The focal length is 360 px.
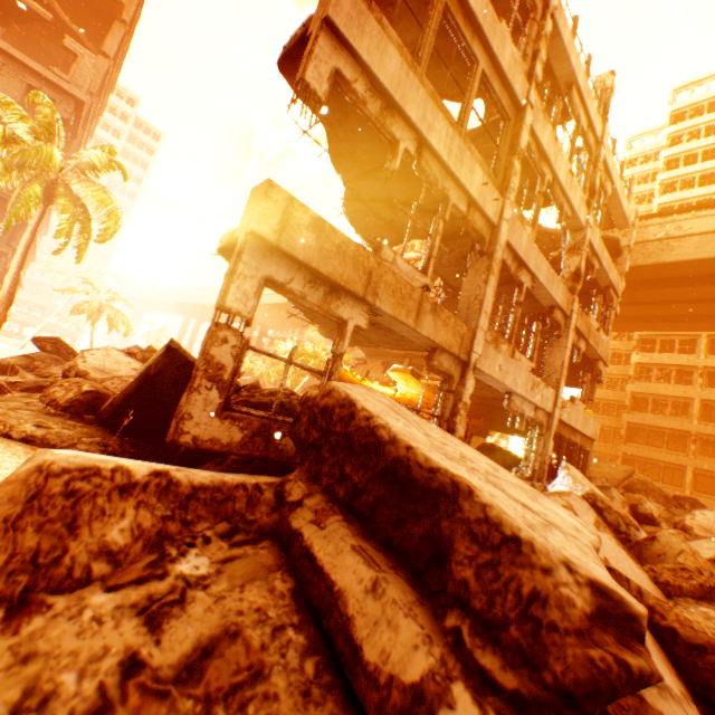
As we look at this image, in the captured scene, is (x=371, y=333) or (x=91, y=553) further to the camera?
(x=371, y=333)

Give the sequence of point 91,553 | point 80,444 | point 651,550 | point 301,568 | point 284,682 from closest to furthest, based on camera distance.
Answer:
1. point 284,682
2. point 91,553
3. point 301,568
4. point 80,444
5. point 651,550

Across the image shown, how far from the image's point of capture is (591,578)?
1.90 metres

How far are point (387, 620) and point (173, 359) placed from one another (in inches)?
171

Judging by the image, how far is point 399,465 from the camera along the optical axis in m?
2.73

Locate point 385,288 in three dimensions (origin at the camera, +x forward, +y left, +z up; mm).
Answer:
(5418, -432, 1041)

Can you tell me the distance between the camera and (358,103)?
5047 mm

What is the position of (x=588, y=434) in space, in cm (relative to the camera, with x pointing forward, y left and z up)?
(1290, -832, -276)

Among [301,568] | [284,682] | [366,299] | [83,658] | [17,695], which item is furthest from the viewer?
[366,299]

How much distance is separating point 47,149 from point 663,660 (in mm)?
19266

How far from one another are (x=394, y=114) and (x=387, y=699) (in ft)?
21.6

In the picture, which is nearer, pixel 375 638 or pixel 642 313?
pixel 375 638

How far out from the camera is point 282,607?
2299 millimetres

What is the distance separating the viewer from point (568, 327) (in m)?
10.8

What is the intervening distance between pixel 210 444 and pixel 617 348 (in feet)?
161

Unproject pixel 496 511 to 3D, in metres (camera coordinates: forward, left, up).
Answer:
(2.17, -0.84, -0.93)

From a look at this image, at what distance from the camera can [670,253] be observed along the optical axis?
70.6ft

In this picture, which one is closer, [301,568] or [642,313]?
[301,568]

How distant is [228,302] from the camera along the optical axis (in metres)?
3.91

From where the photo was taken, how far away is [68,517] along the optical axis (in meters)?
2.15

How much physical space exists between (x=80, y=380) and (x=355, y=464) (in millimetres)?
6834

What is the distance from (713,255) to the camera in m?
20.1

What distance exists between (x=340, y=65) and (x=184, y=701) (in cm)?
635
